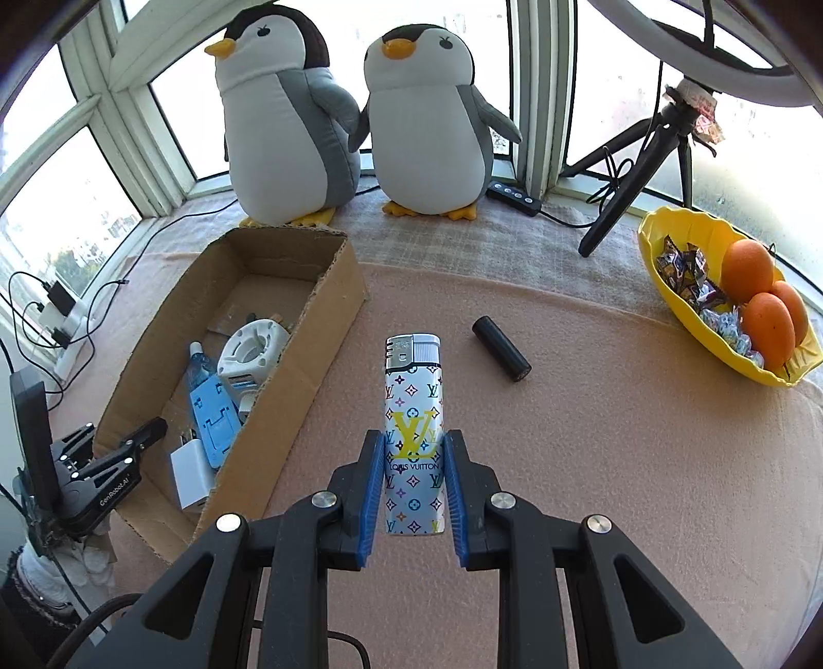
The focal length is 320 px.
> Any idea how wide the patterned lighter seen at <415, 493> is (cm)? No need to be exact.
2
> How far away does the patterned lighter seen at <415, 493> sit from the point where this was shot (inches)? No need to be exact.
4
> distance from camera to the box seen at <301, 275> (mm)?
285
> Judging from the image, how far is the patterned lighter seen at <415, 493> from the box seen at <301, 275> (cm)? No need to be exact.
24
